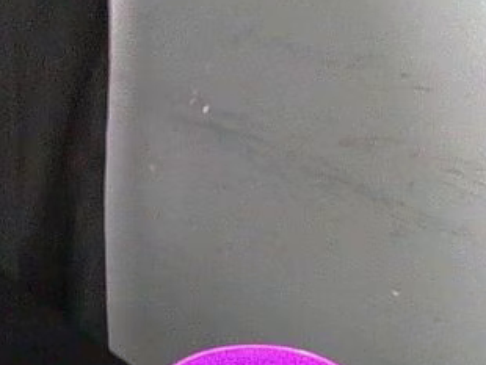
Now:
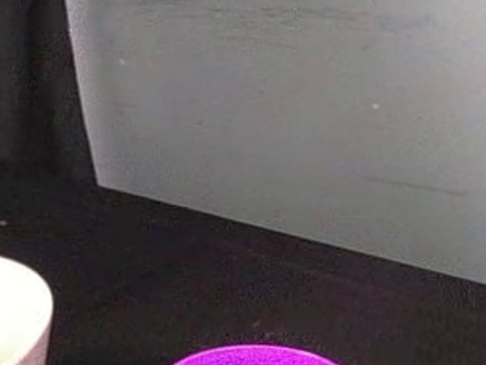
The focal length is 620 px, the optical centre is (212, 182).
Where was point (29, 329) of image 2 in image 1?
out of view
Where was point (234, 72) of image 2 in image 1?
[261, 215]
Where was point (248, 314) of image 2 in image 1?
out of view
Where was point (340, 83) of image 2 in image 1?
[364, 260]
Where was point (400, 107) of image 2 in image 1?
[419, 301]
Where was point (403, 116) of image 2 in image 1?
[420, 311]
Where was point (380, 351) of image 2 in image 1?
out of view
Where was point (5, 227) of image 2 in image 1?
out of view
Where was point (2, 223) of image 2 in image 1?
out of view
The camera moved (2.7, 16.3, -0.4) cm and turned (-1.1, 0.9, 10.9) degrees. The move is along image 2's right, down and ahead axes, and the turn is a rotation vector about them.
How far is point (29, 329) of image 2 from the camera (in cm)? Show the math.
In image 1: out of view, so can't triangulate
Depth by eye ≈ 26.3 cm
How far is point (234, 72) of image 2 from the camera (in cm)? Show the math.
In image 1: (261, 215)
Lens distortion: small
Without the rotation = (261, 215) rotated by (1.1, -0.9, -10.9) degrees = (255, 194)
Shift in y = 194 - 72 = 122 px
Pixels from centre = 194 - 182 = 12 px
Depth = (focal length × move down - pixels from centre × move ahead) / shift = (620 × 16.3 - 12 × (-0.4)) / 122 = (10106 - (-4.8)) / 122 = 10110.8 / 122 = 82.9 cm
